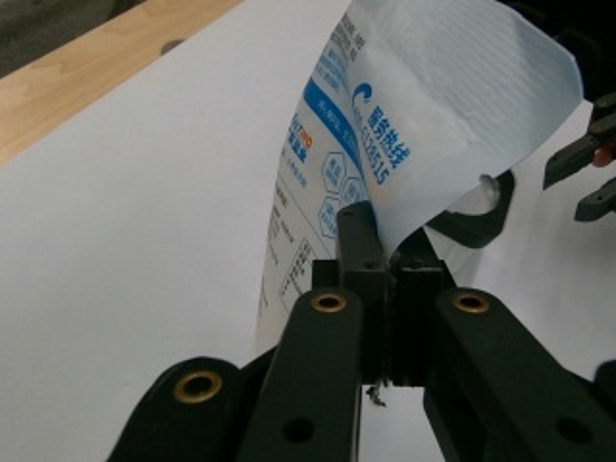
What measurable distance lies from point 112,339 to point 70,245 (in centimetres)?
7.1

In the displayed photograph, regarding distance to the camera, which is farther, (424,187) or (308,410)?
(424,187)

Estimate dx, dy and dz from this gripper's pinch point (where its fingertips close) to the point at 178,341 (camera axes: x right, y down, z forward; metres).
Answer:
(-0.093, 0.064, 0.142)

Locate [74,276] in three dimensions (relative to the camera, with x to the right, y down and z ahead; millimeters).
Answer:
(-143, 28, 263)

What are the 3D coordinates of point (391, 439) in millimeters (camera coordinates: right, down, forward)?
(50, 124, 244)

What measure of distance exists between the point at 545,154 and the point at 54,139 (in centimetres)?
45.0

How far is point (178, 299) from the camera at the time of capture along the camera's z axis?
0.877ft

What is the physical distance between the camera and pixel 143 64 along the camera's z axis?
0.41 meters

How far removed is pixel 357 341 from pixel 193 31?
1.527 ft

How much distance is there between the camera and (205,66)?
39.3cm

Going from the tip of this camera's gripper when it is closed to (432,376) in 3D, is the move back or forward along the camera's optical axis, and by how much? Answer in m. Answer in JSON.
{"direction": "back", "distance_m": 0.031}

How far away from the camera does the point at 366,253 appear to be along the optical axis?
90 millimetres

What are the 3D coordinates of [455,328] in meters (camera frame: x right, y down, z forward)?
(0.024, 0.016, 0.066)

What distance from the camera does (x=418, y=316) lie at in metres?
0.08

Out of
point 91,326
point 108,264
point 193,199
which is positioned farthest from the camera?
point 193,199

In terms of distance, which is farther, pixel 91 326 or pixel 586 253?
pixel 586 253

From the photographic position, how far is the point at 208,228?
30.0cm

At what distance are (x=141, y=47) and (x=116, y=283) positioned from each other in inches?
10.49

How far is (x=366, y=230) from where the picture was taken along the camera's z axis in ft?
0.33

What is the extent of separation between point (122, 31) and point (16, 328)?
314 mm

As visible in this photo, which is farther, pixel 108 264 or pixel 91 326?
pixel 108 264

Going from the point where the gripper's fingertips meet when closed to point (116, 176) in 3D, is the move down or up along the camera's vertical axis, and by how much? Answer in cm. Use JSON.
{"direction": "up", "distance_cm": 4.2}

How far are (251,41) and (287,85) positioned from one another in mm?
72

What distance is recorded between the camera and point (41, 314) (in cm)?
24.7

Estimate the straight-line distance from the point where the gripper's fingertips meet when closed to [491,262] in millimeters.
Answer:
259

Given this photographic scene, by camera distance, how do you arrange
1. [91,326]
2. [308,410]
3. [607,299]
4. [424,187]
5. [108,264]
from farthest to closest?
[607,299] → [108,264] → [91,326] → [424,187] → [308,410]

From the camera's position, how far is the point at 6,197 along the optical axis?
0.28 metres
